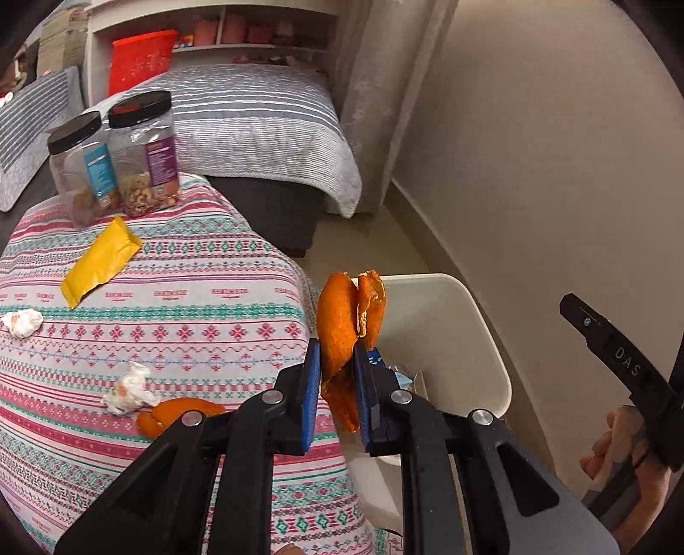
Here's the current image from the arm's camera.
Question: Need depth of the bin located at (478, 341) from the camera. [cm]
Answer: 33.9 cm

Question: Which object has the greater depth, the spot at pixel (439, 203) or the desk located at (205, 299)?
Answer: the spot at pixel (439, 203)

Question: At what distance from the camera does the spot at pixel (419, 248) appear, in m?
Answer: 0.800 m

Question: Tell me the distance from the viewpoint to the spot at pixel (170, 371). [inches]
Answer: 8.1 in

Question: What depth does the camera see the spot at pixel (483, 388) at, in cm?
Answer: 32.0 cm

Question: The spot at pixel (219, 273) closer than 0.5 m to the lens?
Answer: yes

